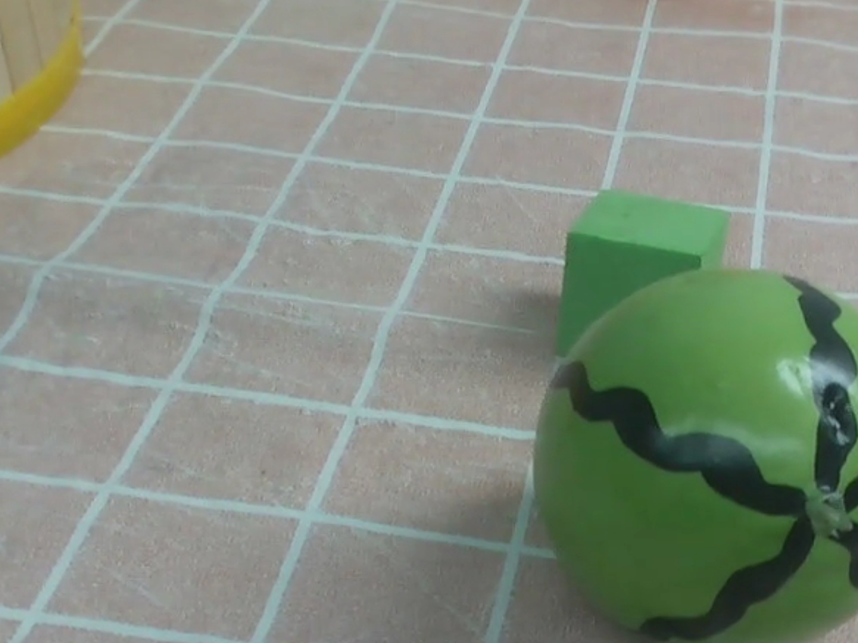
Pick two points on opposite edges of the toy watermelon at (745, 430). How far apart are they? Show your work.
Real span ≈ 7.1 cm
Edges: (652, 636), (812, 285)
Apparent span = sqrt((812 - 652)^2 + (636 - 285)^2) = 386 px
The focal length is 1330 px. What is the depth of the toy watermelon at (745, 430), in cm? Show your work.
Depth = focal length * real span / apparent span = 1330 * 7.1 / 386 = 24.5 cm
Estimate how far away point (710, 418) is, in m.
0.23
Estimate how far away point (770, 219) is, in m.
0.40
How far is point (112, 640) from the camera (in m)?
0.28
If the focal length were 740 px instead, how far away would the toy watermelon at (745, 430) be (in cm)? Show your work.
Depth = focal length * real span / apparent span = 740 * 7.1 / 386 = 13.6 cm
